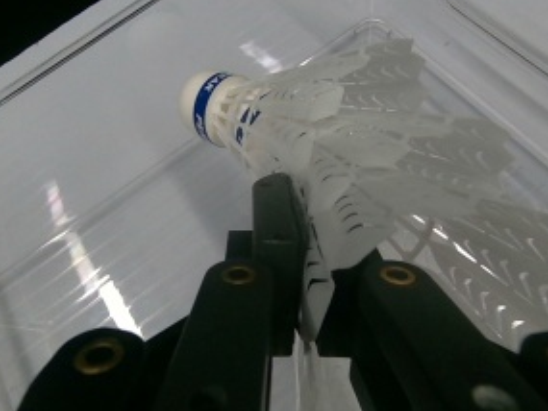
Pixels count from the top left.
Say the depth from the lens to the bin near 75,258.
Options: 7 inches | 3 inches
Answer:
7 inches
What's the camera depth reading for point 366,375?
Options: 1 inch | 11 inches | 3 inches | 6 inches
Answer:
3 inches
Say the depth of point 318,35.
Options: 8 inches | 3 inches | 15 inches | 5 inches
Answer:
8 inches
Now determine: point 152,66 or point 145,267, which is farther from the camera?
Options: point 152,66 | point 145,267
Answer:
point 152,66
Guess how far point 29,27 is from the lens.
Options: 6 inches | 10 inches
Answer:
10 inches
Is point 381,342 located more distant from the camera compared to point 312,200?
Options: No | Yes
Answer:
No
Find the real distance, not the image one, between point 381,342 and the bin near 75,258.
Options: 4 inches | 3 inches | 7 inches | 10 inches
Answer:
7 inches
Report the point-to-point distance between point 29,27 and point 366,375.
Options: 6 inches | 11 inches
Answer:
11 inches
